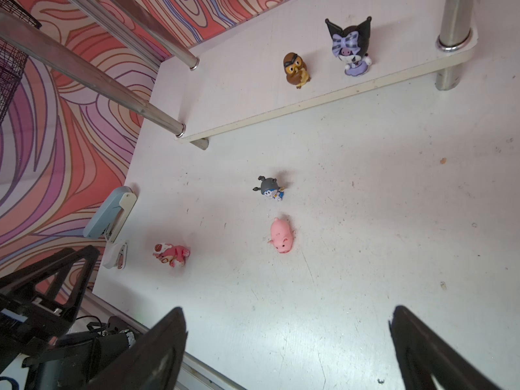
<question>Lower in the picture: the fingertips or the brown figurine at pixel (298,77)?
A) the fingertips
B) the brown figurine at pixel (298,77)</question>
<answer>A</answer>
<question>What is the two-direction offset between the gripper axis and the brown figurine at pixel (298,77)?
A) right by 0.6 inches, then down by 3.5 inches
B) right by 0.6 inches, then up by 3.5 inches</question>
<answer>B</answer>
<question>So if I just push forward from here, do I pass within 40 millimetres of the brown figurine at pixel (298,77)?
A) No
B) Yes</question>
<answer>A</answer>
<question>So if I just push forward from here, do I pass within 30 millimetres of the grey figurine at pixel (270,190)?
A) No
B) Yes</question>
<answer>A</answer>
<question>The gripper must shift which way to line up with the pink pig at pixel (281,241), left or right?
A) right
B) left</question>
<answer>B</answer>
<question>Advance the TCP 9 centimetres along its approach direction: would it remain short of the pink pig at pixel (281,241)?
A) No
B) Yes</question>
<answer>B</answer>
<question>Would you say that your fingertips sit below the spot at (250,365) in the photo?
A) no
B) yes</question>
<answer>A</answer>
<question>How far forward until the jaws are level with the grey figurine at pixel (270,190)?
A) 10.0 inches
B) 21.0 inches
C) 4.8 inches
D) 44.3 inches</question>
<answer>A</answer>
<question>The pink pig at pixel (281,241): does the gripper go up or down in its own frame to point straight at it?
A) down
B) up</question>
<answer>A</answer>
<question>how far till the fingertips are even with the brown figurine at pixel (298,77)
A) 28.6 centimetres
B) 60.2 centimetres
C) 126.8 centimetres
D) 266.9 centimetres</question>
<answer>A</answer>
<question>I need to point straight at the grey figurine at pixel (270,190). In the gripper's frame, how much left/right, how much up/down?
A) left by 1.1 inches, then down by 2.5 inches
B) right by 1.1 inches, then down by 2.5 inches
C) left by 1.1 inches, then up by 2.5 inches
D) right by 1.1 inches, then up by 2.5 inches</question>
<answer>A</answer>
